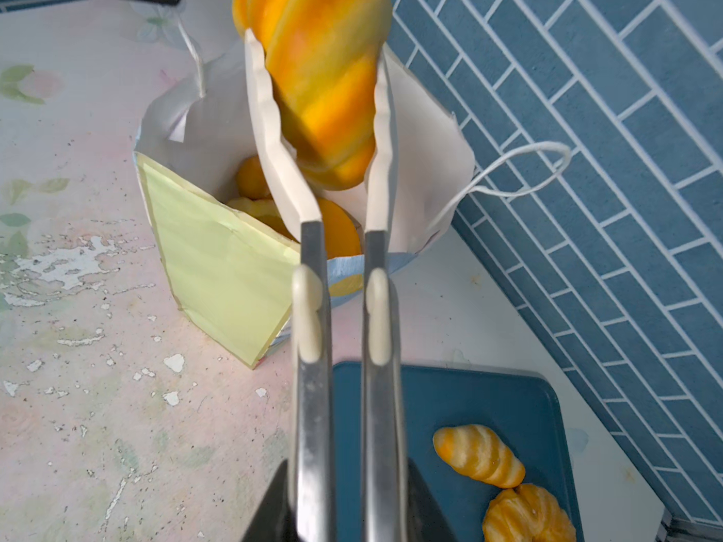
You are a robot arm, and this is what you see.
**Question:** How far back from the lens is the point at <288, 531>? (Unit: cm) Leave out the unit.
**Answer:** 6.9

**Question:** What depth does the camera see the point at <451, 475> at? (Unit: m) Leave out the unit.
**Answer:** 0.452

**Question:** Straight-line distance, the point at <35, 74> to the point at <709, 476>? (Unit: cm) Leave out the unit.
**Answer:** 105.8

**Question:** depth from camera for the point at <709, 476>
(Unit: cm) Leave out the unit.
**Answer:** 52.9

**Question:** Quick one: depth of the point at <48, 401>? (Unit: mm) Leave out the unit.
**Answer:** 321

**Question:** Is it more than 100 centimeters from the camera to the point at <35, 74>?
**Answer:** no

